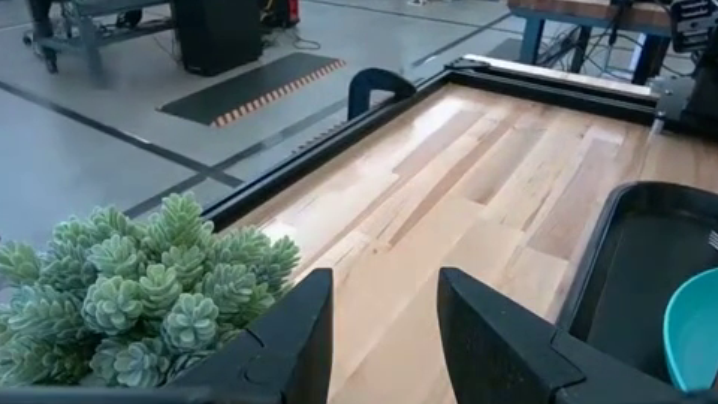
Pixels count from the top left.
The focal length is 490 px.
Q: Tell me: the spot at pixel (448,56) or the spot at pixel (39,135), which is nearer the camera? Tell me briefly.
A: The spot at pixel (39,135) is closest.
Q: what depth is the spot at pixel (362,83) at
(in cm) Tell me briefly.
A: Somewhere near 72.1 cm.
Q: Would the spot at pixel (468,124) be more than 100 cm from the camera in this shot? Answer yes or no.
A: no
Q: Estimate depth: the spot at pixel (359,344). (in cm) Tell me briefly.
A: Close to 33.8 cm.
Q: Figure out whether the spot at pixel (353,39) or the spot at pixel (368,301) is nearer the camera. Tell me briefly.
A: Pretty sure it's the spot at pixel (368,301).
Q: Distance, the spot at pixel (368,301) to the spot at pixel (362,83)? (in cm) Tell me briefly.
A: roughly 43.0 cm
